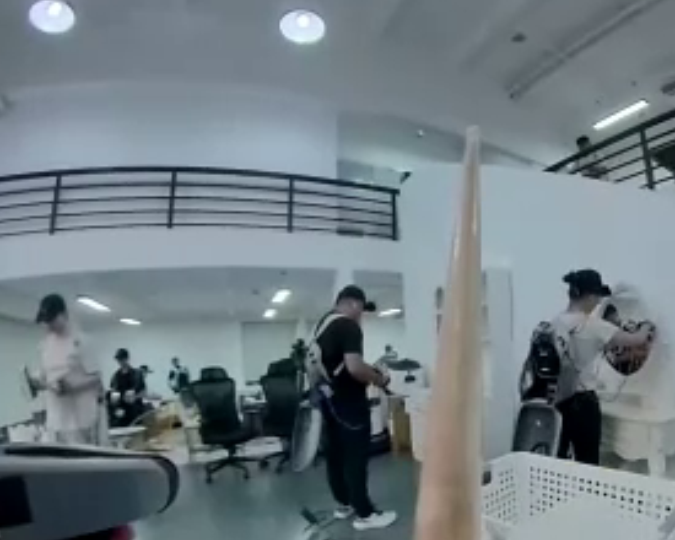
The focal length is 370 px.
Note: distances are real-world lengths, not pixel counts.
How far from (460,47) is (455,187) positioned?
3.145 metres

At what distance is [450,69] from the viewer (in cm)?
609.9

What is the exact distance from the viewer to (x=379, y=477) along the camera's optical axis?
3.090m

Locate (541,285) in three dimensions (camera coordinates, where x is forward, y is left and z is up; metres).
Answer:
(2.683, -1.601, -0.067)

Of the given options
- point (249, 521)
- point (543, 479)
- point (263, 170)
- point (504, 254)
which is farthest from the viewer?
point (263, 170)

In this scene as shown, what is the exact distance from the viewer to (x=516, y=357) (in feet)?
9.425

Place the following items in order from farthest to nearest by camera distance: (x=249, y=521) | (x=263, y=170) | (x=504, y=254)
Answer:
(x=263, y=170)
(x=504, y=254)
(x=249, y=521)

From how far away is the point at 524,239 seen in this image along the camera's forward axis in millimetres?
2934

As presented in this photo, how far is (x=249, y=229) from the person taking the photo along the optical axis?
4.752m

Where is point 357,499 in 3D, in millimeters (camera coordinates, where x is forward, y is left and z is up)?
(2166, -54, -1489)

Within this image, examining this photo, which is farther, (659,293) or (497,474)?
(659,293)

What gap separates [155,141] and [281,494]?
4.500 meters

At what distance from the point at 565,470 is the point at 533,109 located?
774.5 cm

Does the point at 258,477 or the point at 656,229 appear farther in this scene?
the point at 258,477

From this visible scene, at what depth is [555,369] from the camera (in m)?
1.626

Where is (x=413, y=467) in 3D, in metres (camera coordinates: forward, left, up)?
(3.246, -0.669, -1.925)

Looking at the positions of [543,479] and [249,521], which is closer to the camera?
[543,479]

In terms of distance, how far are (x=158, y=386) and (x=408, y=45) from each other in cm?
748.7

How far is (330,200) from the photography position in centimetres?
531.7

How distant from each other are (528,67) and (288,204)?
4500 millimetres

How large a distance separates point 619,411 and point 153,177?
5430 mm

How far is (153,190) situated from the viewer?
4804 millimetres

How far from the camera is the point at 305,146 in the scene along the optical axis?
548.0 cm
